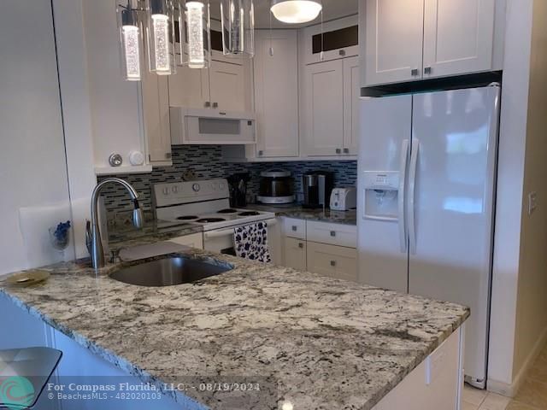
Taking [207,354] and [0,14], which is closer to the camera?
[207,354]

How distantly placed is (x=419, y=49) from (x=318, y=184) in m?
1.55

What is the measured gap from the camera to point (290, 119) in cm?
360

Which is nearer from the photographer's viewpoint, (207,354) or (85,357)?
(207,354)

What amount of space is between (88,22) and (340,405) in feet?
6.25

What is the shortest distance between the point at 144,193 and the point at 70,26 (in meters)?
1.66

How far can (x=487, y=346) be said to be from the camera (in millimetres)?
2297

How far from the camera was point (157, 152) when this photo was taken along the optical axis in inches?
116

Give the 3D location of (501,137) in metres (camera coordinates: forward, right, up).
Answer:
(2.13, 1.18, 0.35)

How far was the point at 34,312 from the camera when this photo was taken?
132 centimetres

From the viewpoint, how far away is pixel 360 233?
2693mm

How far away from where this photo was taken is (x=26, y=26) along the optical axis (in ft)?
5.60

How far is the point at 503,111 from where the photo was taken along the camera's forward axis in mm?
2111

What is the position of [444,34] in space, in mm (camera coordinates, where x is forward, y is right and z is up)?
(2264, 945, 940)

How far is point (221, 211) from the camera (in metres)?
3.60

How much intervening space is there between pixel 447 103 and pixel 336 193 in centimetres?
140

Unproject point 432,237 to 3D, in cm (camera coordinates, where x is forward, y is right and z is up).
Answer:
(236, 91, -19)

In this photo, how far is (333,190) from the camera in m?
3.50

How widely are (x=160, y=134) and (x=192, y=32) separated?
1.65m

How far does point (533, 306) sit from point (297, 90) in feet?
7.79

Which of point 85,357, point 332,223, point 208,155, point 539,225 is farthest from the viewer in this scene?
point 208,155

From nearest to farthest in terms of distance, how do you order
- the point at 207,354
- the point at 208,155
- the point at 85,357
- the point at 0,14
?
the point at 207,354 < the point at 85,357 < the point at 0,14 < the point at 208,155

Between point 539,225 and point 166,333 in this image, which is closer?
point 166,333
